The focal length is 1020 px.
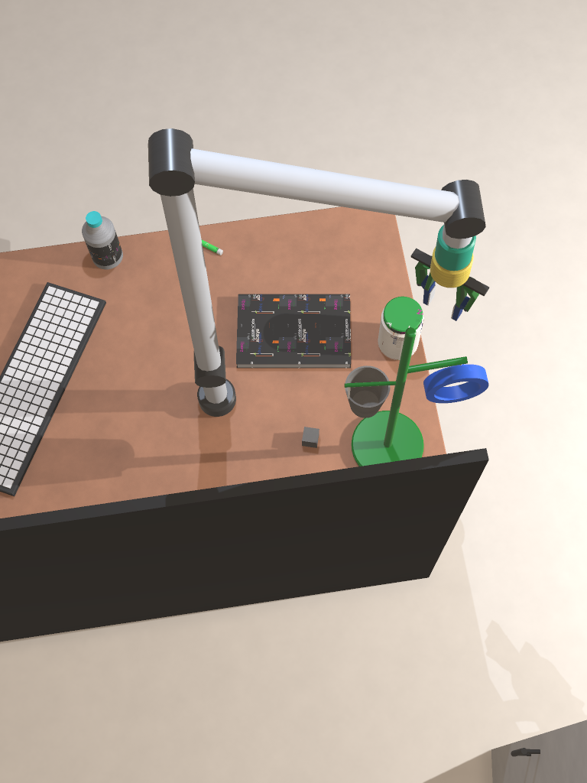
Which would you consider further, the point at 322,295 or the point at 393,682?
the point at 393,682

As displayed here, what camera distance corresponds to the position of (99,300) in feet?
6.763

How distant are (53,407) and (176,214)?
0.767 metres

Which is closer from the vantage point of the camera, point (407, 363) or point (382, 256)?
point (407, 363)

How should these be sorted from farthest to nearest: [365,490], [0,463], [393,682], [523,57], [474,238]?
[523,57] > [393,682] > [0,463] > [365,490] > [474,238]

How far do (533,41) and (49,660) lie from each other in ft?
7.365

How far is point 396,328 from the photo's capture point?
1897mm

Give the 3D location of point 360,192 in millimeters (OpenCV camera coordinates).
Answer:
(88, -261, 1331)

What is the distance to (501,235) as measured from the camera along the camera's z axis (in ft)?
9.284

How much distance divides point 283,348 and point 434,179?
3.672 feet

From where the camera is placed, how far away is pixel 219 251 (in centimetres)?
210.3

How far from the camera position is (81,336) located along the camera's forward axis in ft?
6.657

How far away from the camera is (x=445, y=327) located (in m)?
2.726

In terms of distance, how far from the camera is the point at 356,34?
3.104m

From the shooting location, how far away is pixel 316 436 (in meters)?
1.928

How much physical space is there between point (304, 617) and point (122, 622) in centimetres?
43.5

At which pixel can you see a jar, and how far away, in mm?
(397, 325), 1899 mm

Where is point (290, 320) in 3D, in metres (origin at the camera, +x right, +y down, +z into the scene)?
(-0.007, -0.143, 2.031)
